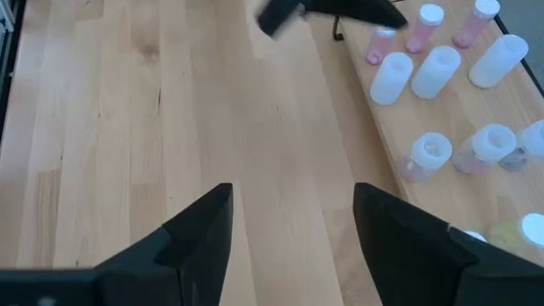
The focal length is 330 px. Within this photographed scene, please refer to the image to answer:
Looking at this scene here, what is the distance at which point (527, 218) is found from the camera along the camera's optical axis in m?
0.290

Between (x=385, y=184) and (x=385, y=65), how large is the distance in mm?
146

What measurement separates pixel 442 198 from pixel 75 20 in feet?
2.010

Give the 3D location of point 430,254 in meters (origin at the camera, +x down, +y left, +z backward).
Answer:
(0.020, -0.032, -0.068)

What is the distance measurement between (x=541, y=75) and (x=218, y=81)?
1.614m

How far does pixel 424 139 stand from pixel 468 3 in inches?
10.50

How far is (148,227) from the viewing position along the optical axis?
40.9 centimetres

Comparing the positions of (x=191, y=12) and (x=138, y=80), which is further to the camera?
(x=191, y=12)

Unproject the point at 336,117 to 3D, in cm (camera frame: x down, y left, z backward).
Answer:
(-4.9, -8.7, -45.2)

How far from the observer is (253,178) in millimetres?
426

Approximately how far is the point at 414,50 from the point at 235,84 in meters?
0.244

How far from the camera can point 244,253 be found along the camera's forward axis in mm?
393

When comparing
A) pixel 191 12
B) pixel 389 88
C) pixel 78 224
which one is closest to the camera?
pixel 389 88

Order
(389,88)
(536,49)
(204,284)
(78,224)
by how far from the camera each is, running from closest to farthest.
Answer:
(204,284) < (389,88) < (78,224) < (536,49)

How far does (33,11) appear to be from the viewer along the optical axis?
21.82 inches

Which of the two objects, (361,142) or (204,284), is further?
(361,142)

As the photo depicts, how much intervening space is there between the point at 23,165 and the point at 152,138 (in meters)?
0.185

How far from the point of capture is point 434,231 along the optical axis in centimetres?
7.2

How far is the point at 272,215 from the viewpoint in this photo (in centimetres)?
40.8

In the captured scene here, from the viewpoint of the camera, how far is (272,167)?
429mm

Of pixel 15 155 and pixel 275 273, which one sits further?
pixel 15 155

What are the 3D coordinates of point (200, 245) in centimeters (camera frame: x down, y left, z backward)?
(1.8, 1.4, -6.6)

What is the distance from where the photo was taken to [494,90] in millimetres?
403
